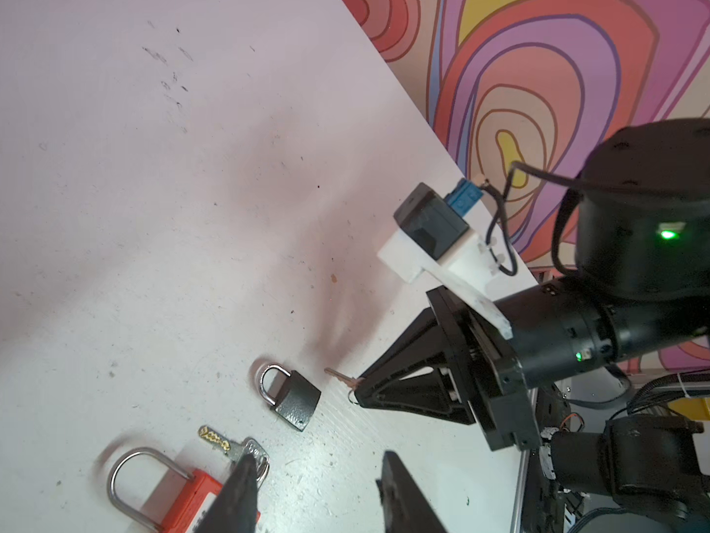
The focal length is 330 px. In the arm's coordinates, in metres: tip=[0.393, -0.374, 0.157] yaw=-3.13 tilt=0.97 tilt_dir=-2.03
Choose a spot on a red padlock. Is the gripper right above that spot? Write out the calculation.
Red padlock: pixel (174, 531)
Where the gripper would land: (189, 445)
Gap right in the image ≈ -0.007 m
Gap up in the image ≈ -0.038 m
Image right, in the arm's axes = (cos(yaw), sin(yaw)) = (cos(-3.13), sin(-3.13)) = (-1.000, -0.012)
Image up, in the arm's axes = (-sin(yaw), cos(yaw)) = (0.012, -1.000)
Move = gap right × image right + gap up × image up = -0.007 × (-1.000, -0.012) + (-0.038) × (0.012, -1.000) = (0.007, 0.038) m
New position = tip + move = (0.393, -0.374) + (0.007, 0.038) = (0.400, -0.336) m
Distance to move = √(0.007² + 0.038²) = 0.039 m
Lined up (within 0.02 m)? 0.039 ≥ 0.02, so no
